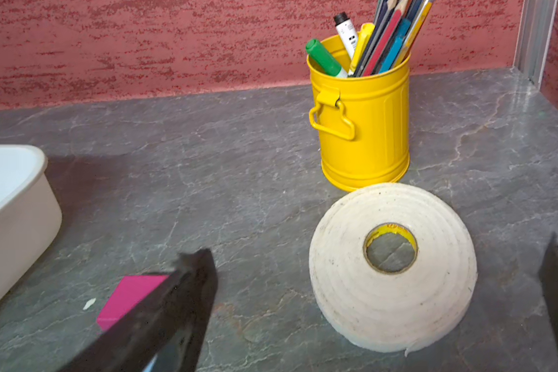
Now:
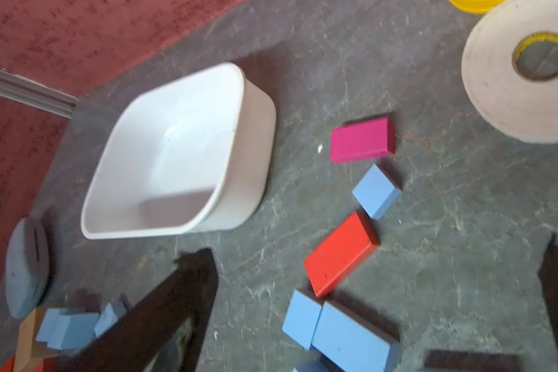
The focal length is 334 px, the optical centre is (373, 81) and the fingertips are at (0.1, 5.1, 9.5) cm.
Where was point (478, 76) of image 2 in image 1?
[326, 251]
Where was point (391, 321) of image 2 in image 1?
out of view
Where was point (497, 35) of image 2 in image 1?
[355, 214]
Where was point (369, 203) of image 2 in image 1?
out of view
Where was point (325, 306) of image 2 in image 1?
out of view
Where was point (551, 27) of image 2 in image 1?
[404, 222]
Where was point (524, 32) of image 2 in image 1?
[380, 219]
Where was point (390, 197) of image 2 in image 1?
out of view
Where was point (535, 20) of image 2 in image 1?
[393, 211]
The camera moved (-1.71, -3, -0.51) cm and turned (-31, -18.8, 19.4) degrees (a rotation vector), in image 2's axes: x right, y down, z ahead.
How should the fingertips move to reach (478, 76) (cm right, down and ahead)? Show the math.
In image 1: (326, 251)
Lens distortion: small, but non-square pixels can throw off triangulation
Depth by eye ≈ 27.6 cm
Right of the camera = (x - centre x) · depth / focal length = (478 - 373) · 27.6 / 334 = 8.7 cm
Down from the camera = (y - centre y) · depth / focal length = (76 - 81) · 27.6 / 334 = -0.4 cm
From the fingertips = (right, down, depth) - fingertips = (8.7, -0.4, 27.6) - (0.1, 5.1, 9.5) = (8.6, -5.5, 18.1) cm
Is that point where the fingertips would close? no
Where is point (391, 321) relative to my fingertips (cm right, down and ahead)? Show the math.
In image 1: out of view, so can't triangulate
Depth by eye ≈ 24.0 cm
Right of the camera ≈ 1.3 cm
Down from the camera ≈ 16.1 cm
From the fingertips = (right, down, depth) - fingertips = (1.3, 16.1, 24.0) - (0.1, 5.1, 9.5) = (1.2, 11.0, 14.5) cm
Is that point where the fingertips would close? no
